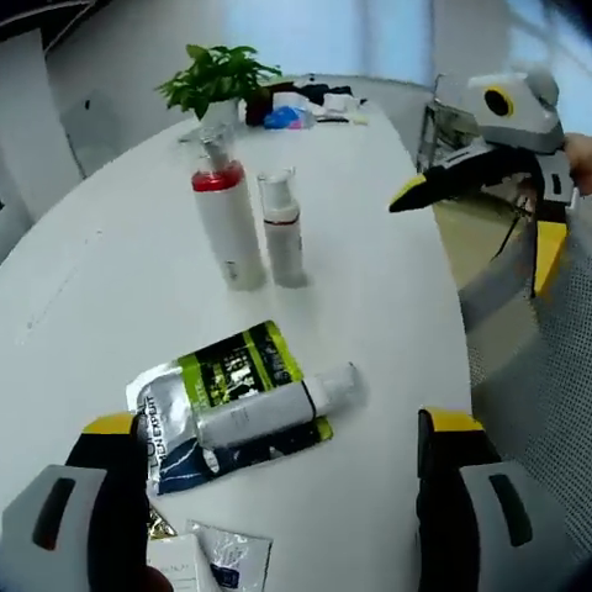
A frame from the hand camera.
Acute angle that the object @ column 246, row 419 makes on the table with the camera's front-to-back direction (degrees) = 72
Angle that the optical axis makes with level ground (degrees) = 50
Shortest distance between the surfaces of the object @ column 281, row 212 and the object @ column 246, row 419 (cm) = 10.4
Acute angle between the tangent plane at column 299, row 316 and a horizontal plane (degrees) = 0
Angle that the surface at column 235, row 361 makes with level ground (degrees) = 1
